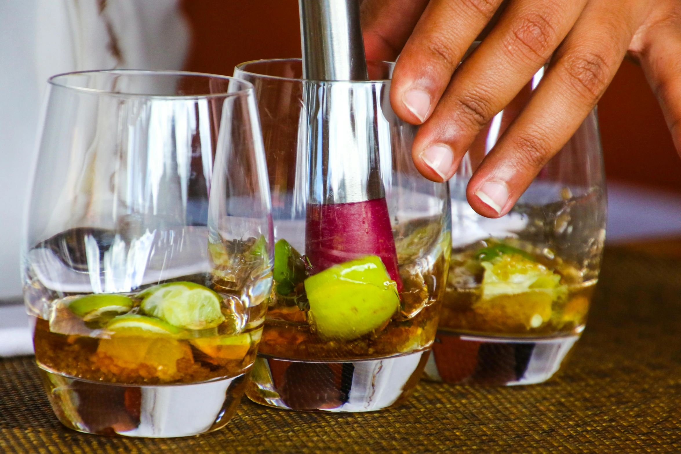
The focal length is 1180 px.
Question: Please give distance of the clear glass tumbler at (148,250) from the green lime piece at (351,299).
Options: 26 cm | 7 cm | 13 cm
Answer: 7 cm

Question: How far away from the viewer does the green lime piece at (351,299) sit?
Options: 80 cm | 37 cm
Answer: 37 cm

Question: i need the depth for point (355,122)
Options: 25 cm | 38 cm
Answer: 38 cm

Question: ok so point (424,314) and point (135,130), which one is further away from the camera in this shot
Options: point (424,314) | point (135,130)
Answer: point (424,314)

Question: The clear glass tumbler at (148,250) — depth?
Options: 21 cm | 13 cm | 35 cm
Answer: 35 cm

Question: does point (195,84) exceed 27 cm in distance from the camera
Options: Yes | No
Answer: Yes

Question: what's the real distance point (355,122) to point (135,130)
Options: 4 cm | 7 cm
Answer: 7 cm

